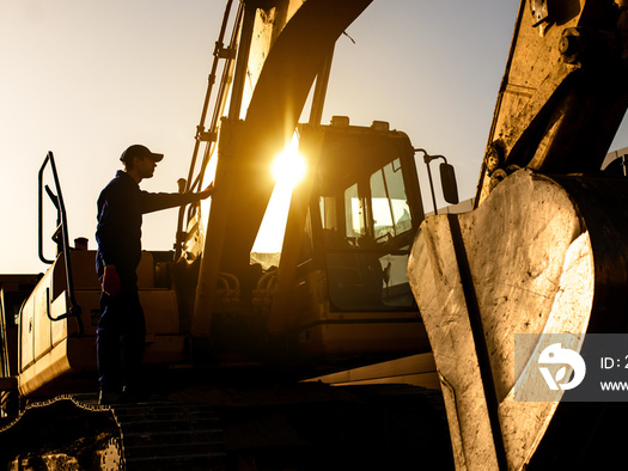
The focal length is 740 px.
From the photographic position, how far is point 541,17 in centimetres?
229

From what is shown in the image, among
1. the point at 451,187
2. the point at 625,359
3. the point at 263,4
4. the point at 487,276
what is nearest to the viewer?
the point at 625,359

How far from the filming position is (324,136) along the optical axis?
5550 mm

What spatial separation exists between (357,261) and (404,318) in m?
0.57

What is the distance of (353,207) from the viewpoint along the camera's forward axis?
18.5ft

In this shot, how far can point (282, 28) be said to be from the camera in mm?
4195

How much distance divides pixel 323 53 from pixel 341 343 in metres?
1.88

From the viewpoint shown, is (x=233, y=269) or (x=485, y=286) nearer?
(x=485, y=286)

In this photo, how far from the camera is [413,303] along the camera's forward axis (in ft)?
17.5

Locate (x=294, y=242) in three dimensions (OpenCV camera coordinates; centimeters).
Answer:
(-13, 4, 505)

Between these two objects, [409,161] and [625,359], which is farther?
[409,161]

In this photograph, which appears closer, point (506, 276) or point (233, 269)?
point (506, 276)

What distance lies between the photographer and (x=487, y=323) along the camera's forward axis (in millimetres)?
2168

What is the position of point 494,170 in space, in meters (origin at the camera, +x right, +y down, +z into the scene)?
(0.59, -0.21, 2.42)

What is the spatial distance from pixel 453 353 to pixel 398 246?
3234 mm

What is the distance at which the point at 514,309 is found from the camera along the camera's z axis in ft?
6.73

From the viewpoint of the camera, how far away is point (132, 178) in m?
4.65

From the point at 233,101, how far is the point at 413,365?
10.2 feet

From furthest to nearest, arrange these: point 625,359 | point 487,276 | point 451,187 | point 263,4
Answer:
point 451,187
point 263,4
point 487,276
point 625,359

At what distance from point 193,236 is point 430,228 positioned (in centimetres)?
349

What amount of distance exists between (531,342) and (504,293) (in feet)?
0.62

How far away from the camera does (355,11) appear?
387cm

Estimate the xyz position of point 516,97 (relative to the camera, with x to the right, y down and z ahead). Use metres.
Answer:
(0.66, -0.45, 2.43)
